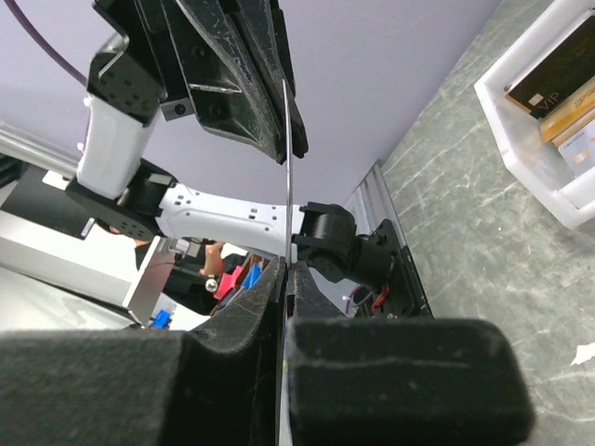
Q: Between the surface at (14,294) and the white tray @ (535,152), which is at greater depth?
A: The surface at (14,294) is deeper.
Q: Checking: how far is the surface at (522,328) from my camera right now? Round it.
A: Close to 31 centimetres.
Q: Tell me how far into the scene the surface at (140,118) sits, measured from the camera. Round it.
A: About 32 centimetres.
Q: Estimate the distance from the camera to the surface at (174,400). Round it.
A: I'd estimate 3 centimetres.
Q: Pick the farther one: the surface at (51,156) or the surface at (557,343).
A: I'd go with the surface at (51,156).
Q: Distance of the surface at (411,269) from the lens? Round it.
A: It's roughly 49 centimetres from the lens.
